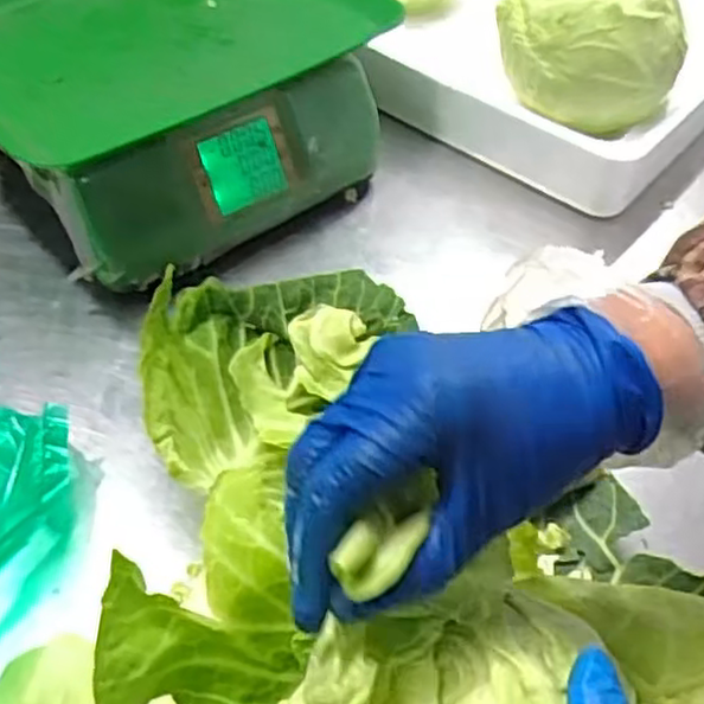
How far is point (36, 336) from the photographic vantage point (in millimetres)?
522

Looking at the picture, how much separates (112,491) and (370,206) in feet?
0.922

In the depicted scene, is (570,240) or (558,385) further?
(570,240)

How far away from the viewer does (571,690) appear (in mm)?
261

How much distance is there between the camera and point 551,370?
0.880 feet

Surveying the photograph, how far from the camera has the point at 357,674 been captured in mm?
256

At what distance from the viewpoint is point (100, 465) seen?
0.464 meters

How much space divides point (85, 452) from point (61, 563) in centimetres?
6.4

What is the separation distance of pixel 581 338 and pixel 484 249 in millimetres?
348

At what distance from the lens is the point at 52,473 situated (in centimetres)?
43.1

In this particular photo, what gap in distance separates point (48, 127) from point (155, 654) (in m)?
0.308

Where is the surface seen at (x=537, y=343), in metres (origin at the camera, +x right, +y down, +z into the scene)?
(0.060, -0.003, 0.278)

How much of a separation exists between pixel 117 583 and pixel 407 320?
0.829 ft

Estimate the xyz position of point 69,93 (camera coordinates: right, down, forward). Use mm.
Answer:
(-169, -155, 505)

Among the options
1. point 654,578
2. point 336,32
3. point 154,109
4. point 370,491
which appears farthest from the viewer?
point 336,32

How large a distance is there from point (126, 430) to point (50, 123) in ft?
0.593

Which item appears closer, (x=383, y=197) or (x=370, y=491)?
(x=370, y=491)

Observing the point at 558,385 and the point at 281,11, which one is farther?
the point at 281,11

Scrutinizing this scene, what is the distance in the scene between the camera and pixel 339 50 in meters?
0.576

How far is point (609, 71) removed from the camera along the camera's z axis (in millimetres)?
589

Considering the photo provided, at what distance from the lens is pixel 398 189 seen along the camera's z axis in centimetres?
63.0

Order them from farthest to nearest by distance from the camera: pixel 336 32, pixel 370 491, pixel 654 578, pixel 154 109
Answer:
pixel 336 32, pixel 154 109, pixel 654 578, pixel 370 491

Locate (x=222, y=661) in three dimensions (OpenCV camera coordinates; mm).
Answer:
(-53, 127, 351)
